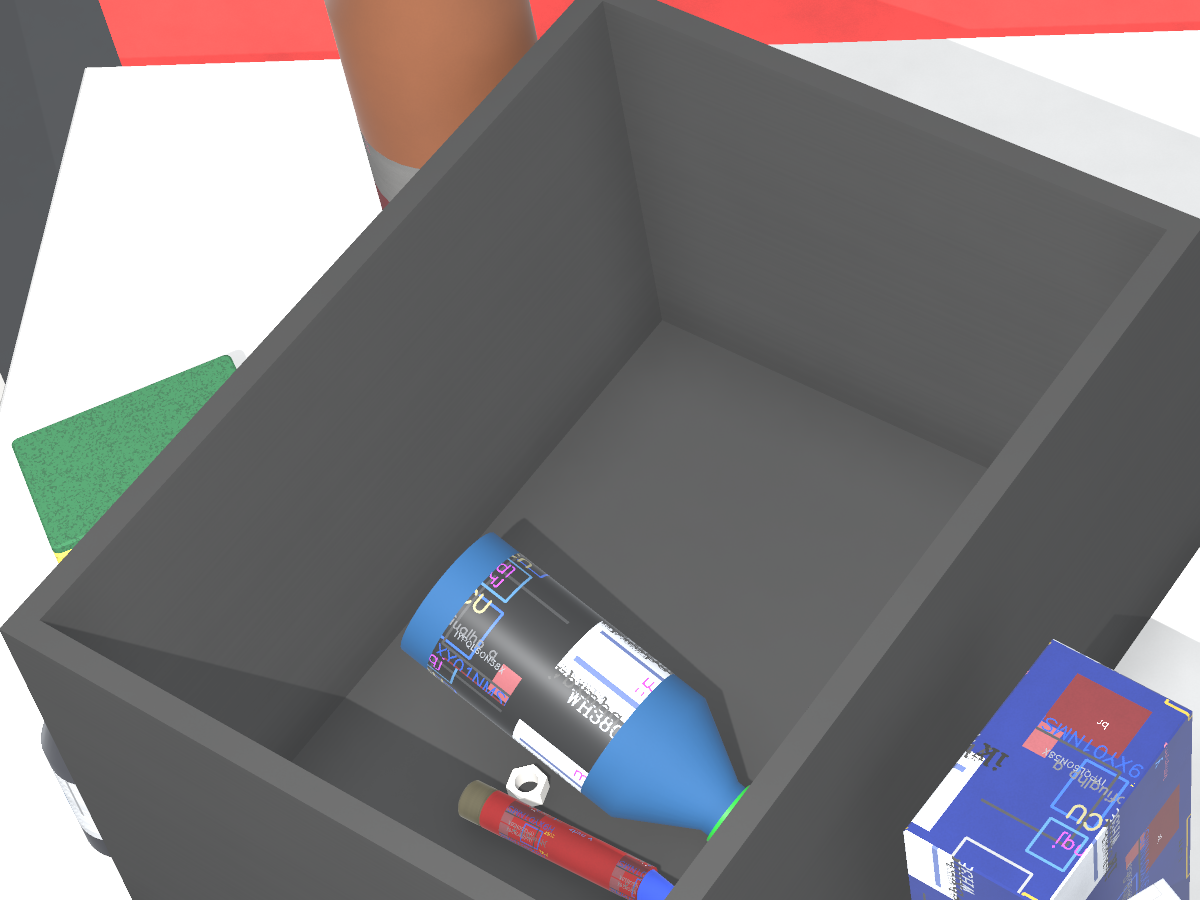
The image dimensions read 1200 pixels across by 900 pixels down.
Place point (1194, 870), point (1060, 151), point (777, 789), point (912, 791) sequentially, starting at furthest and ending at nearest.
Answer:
point (1060, 151) > point (1194, 870) > point (912, 791) > point (777, 789)

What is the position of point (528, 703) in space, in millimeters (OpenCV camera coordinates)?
(-30, 107, 1373)

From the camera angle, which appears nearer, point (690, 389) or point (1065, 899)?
point (1065, 899)

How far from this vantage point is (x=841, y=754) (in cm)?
119.0

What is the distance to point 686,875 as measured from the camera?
113.9cm

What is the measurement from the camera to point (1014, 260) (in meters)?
1.37

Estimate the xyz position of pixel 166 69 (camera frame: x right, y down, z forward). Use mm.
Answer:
(-232, -204, 1741)

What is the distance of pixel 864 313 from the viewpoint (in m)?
1.47

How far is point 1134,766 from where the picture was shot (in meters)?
1.20

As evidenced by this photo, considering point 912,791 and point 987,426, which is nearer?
point 912,791

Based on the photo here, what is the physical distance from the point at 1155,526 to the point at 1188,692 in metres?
0.08

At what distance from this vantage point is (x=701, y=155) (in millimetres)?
1455

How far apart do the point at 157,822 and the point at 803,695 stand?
0.30 m

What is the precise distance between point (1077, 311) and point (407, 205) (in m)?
0.28

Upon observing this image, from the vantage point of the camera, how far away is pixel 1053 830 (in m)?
1.19

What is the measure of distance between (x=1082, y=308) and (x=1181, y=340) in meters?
0.06

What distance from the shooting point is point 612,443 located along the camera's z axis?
60.63 inches

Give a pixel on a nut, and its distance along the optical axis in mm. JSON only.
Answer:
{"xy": [524, 777], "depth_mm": 1427}
